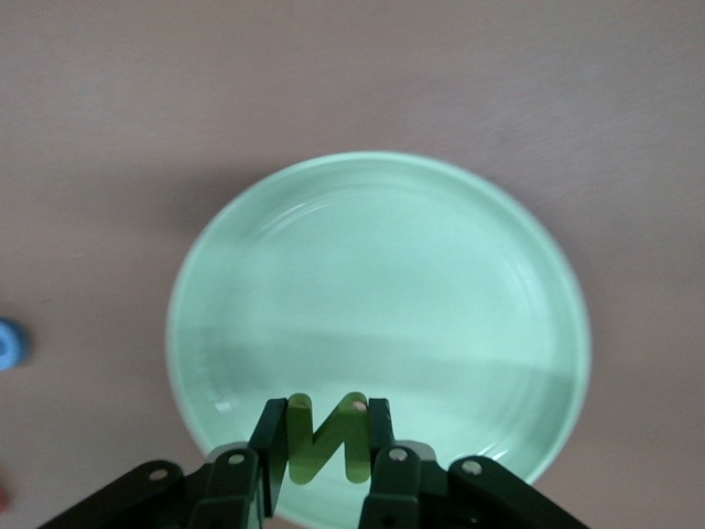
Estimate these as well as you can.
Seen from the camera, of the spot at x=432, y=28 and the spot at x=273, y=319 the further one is the spot at x=273, y=319.
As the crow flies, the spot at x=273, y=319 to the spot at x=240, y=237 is 47 millimeters.
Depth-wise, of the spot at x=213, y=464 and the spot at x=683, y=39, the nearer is the spot at x=213, y=464.
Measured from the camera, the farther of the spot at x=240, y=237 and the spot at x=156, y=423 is the spot at x=156, y=423.
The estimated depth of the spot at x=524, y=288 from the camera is 202 millimeters.
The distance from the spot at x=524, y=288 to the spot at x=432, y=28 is 127 millimeters.
